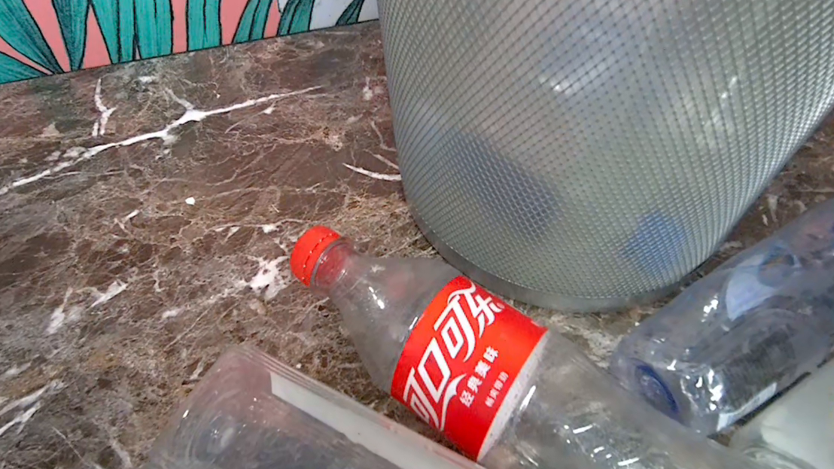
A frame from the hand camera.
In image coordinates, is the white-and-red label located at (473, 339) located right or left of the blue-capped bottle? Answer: left
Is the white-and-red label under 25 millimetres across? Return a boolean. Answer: false
